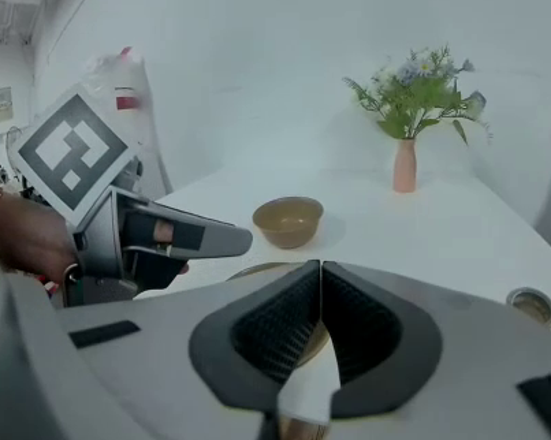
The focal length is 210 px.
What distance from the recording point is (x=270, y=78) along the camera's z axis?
0.57 meters

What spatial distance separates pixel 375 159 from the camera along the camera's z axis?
560 mm

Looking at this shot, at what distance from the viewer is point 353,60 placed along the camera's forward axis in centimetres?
43.7

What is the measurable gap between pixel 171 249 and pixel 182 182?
0.95 meters

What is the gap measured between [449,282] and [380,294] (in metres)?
0.23

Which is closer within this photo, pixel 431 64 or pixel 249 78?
pixel 431 64

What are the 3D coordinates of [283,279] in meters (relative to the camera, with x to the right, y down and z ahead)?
(0.003, 0.028, 0.098)

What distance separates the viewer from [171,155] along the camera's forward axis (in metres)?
0.96

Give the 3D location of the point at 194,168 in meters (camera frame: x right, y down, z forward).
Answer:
(-0.373, -0.218, 0.924)

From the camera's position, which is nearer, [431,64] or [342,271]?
[342,271]

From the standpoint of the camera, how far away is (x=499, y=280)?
0.575 feet

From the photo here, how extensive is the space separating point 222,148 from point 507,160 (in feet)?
3.35

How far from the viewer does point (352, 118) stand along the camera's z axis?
528 millimetres

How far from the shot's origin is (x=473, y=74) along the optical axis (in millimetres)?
298

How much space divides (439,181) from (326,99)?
415 mm

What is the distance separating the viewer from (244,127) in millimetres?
709

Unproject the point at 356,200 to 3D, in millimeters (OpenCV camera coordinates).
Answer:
(182, -40, 447)

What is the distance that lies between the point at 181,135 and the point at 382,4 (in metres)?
0.93

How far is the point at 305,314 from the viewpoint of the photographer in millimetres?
102

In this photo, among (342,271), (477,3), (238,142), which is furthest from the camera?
(238,142)

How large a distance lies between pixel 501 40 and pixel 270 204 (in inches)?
30.08

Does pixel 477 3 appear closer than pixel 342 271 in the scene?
No

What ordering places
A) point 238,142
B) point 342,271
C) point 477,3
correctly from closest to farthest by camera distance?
point 342,271 → point 477,3 → point 238,142
